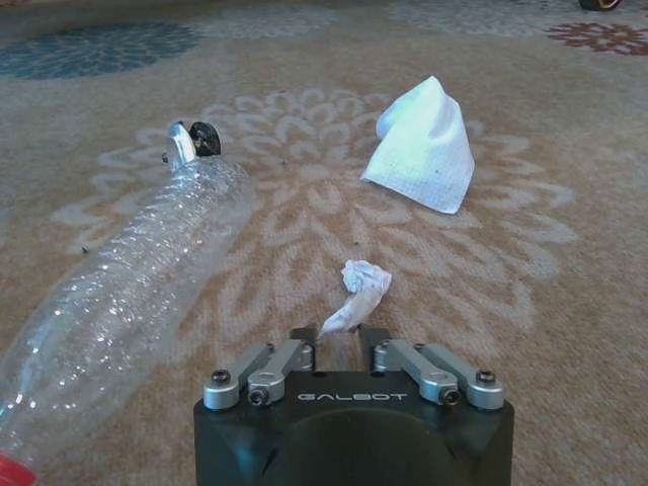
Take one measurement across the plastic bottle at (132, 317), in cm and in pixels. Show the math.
Real size ≈ 6.7 cm
Opposite edges: (71, 272), (169, 344)
Apparent size = √((169 - 71)² + (344 - 272)²) = 122 px
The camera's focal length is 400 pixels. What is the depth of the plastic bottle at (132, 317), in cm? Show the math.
Distance = focal length × real size / apparent size = 400 × 6.7 / 122 = 22.0 cm
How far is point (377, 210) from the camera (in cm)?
33.5
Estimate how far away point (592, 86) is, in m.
0.532
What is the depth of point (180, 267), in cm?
24.4
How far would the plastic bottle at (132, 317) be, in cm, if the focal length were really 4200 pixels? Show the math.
Distance = focal length × real size / apparent size = 4200 × 6.7 / 122 = 230.7 cm
